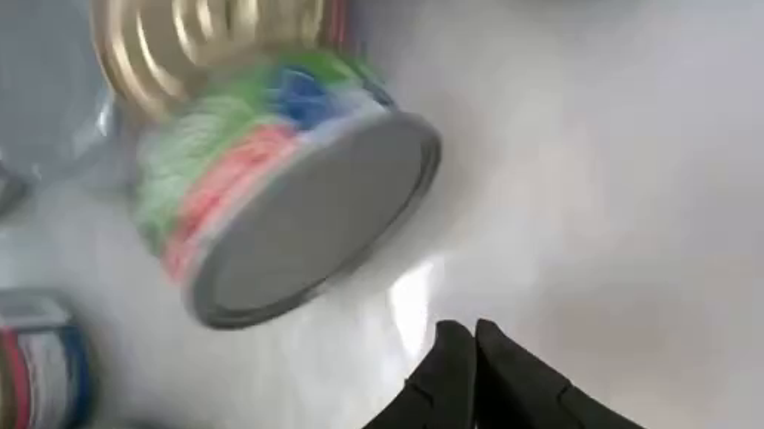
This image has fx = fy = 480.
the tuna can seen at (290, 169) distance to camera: 10.8 centimetres
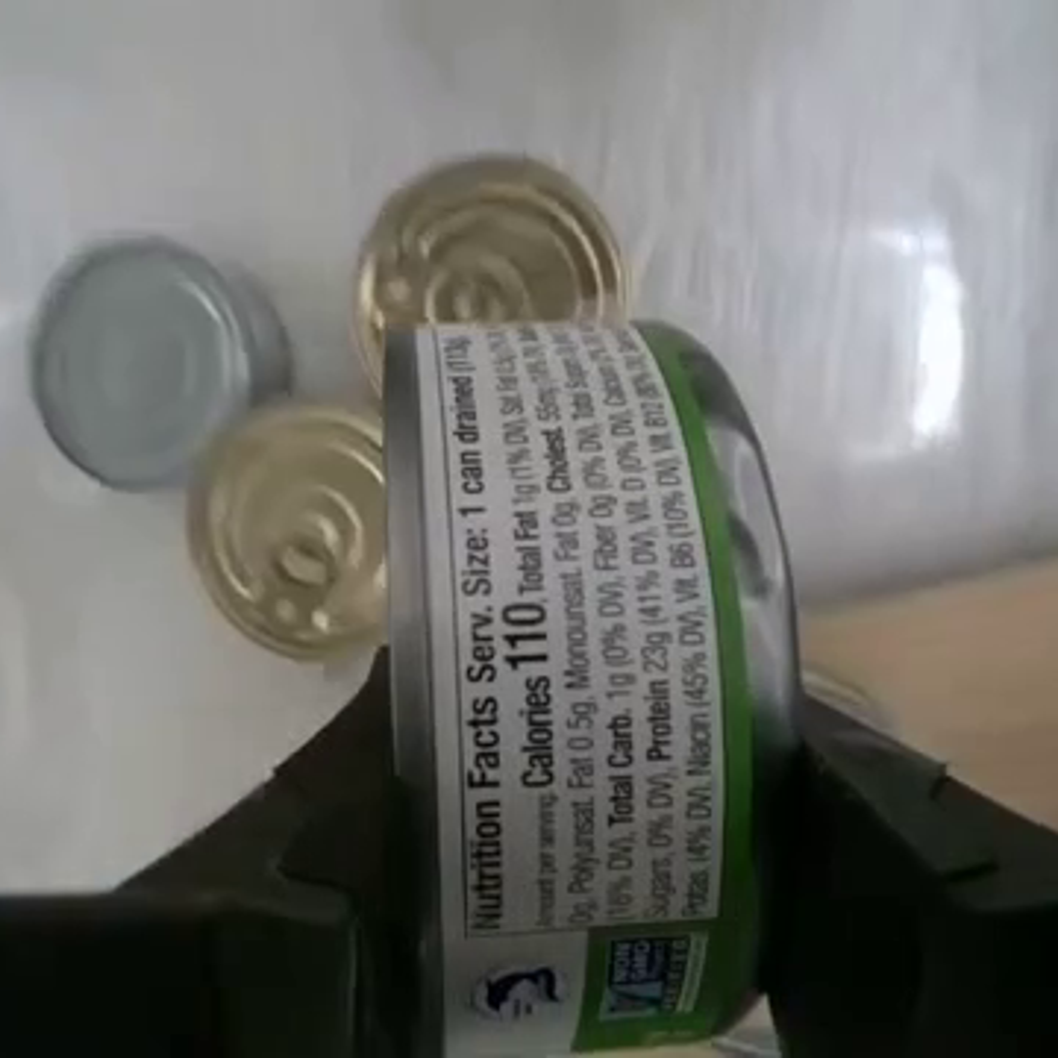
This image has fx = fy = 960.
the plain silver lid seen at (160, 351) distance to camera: 32.7 centimetres
